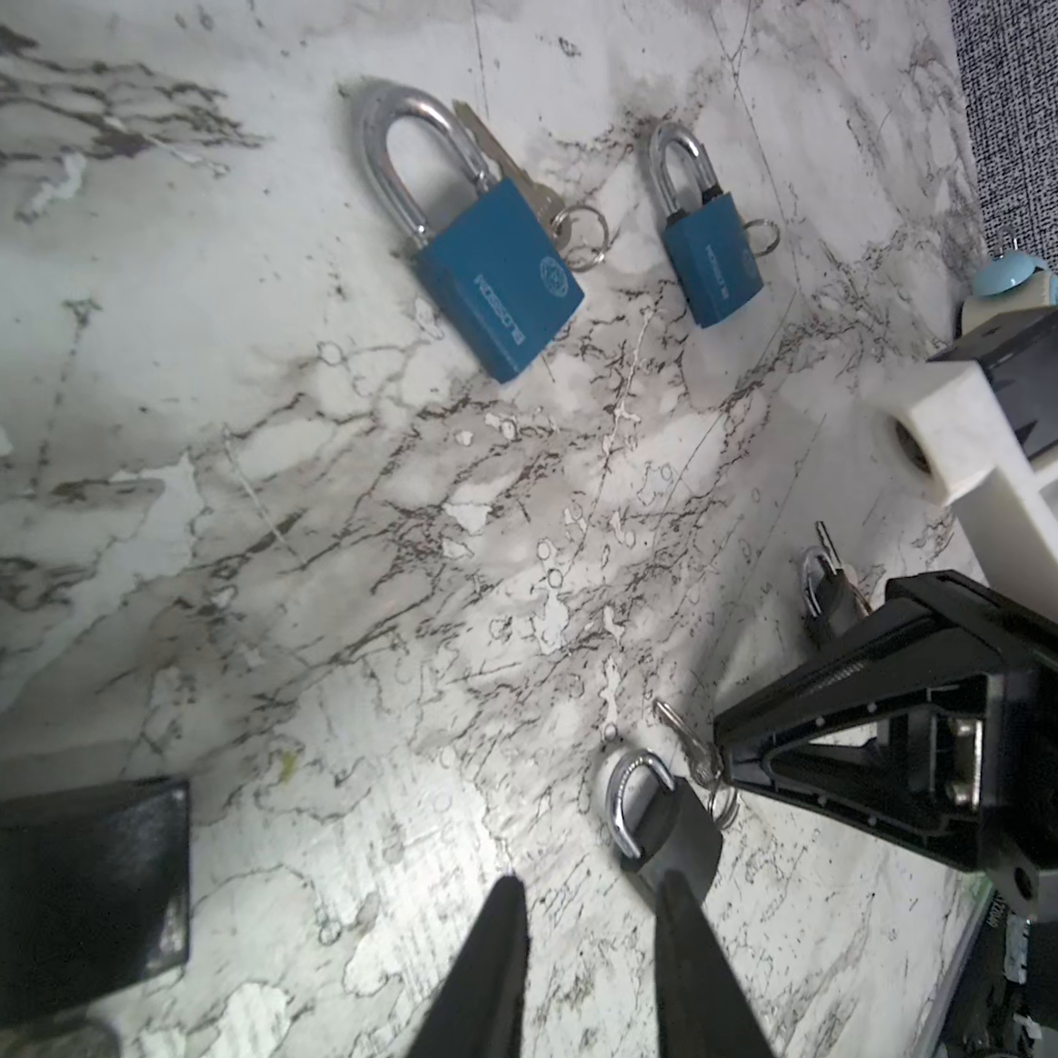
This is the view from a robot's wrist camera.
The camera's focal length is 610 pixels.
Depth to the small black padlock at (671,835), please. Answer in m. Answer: 0.179m
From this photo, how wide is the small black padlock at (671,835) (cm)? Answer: 3.0cm
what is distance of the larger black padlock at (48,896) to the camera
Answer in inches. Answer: 3.6in
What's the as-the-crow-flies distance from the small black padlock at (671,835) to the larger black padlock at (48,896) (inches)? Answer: 5.5in
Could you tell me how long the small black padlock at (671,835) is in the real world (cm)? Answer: 4.6cm
